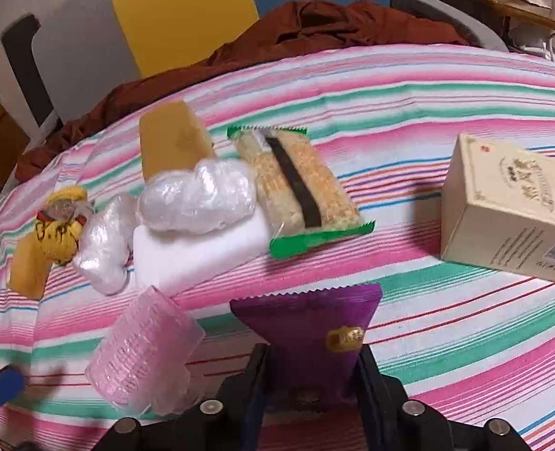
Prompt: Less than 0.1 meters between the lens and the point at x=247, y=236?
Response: No

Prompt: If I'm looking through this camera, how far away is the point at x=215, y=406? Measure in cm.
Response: Maybe 7.1 centimeters.

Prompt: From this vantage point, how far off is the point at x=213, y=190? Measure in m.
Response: I'd say 0.145 meters.

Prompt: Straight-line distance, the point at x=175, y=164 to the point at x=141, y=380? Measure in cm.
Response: It's about 12.8 centimeters.

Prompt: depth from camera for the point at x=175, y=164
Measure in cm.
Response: Close to 17.8 centimeters.

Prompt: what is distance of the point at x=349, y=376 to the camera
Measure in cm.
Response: I'd say 9.6 centimeters.

